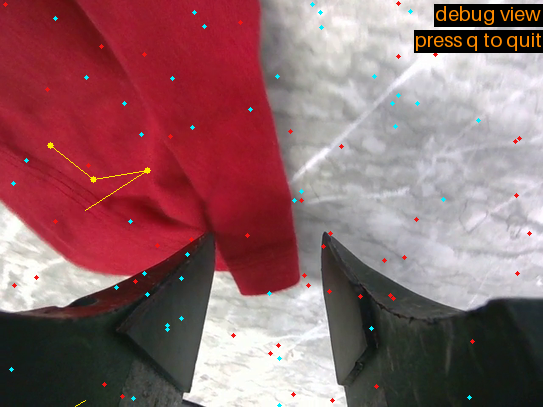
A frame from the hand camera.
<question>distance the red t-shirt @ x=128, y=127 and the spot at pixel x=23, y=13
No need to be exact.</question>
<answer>My estimate is 5 centimetres.</answer>
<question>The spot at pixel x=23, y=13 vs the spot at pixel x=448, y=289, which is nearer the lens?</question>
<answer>The spot at pixel x=23, y=13 is nearer.</answer>
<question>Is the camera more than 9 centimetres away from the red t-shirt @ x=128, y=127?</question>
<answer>Yes.</answer>
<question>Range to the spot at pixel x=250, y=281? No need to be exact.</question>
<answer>About 17 centimetres from the camera.</answer>
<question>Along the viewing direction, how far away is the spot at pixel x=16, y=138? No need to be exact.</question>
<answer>It's about 15 centimetres away.</answer>
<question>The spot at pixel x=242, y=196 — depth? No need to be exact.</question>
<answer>Looks like 15 centimetres.</answer>
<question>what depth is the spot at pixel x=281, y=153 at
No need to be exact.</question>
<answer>15 centimetres.</answer>
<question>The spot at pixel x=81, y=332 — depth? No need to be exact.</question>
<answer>Maybe 5 centimetres.</answer>
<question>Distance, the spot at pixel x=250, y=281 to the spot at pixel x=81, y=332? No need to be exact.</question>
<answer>roughly 12 centimetres</answer>
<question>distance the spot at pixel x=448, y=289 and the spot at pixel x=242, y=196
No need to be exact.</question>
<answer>Around 12 centimetres, point to point.</answer>
